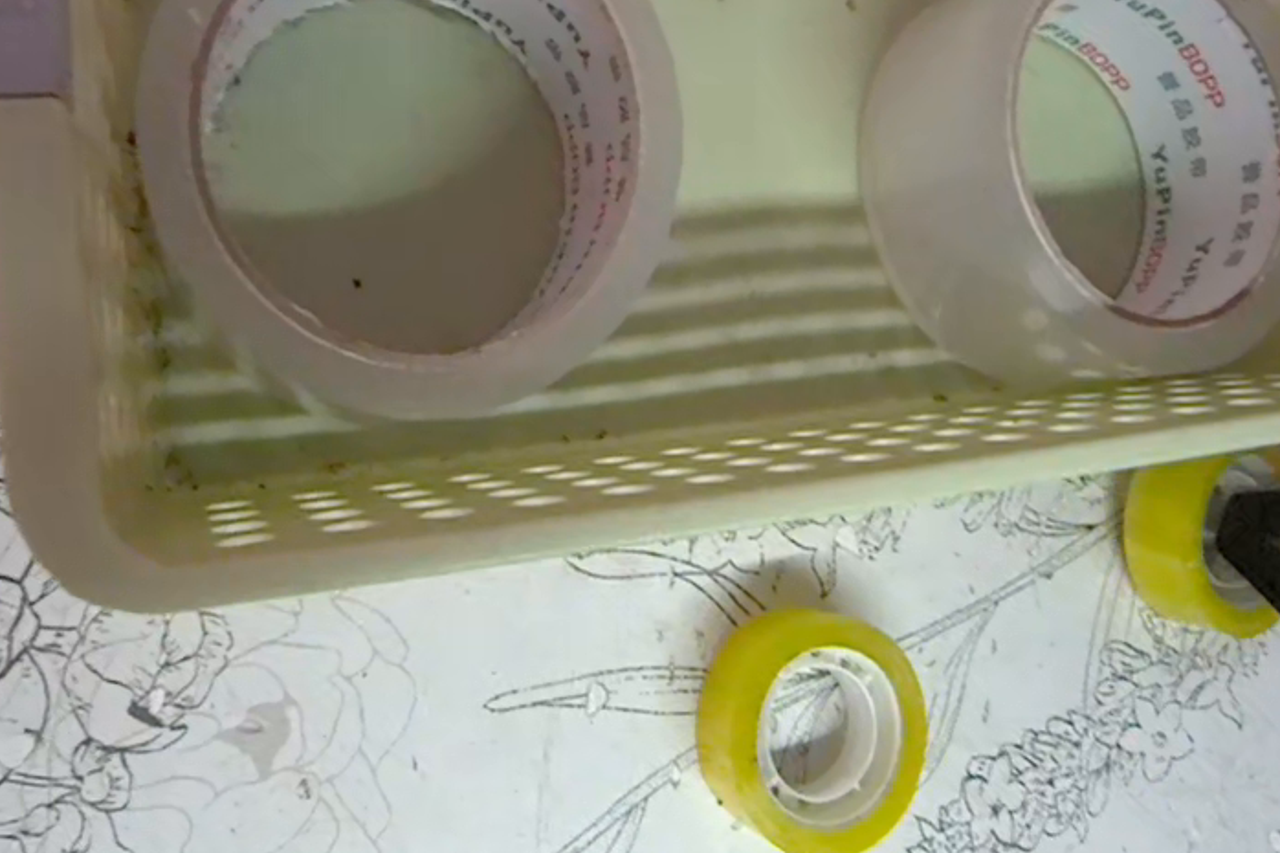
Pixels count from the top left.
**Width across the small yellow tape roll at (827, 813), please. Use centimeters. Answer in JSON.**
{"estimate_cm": 5.2}

